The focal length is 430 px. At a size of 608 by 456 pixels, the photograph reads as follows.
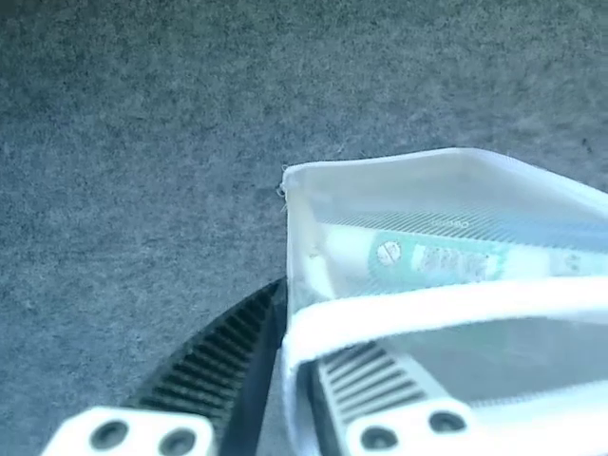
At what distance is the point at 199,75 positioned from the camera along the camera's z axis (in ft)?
0.93

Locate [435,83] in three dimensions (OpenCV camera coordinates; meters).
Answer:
(0.089, -0.096, 0.288)

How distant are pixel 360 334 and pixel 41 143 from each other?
0.28 meters

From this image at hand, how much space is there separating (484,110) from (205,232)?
203mm

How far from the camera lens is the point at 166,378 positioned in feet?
0.30

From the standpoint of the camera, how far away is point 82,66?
28.5 centimetres

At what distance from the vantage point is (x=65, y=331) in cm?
28.8

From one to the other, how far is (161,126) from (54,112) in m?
0.07

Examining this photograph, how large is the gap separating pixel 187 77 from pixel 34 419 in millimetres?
252

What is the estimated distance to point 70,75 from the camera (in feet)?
0.93

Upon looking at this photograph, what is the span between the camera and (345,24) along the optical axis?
285 mm

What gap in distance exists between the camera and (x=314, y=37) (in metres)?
0.28

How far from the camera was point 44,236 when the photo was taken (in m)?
0.29

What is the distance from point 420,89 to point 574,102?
0.341 ft

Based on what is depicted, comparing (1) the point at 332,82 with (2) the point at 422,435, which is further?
(1) the point at 332,82

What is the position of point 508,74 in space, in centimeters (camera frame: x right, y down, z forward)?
(13.7, -10.1, 28.8)

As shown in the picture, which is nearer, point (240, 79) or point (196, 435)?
point (196, 435)

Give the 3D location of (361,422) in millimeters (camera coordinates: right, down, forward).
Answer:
(10, 34, 75)

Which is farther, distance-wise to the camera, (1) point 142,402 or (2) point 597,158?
(2) point 597,158

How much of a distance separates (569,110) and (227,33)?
23.4 centimetres

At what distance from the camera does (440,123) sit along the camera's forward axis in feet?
0.95
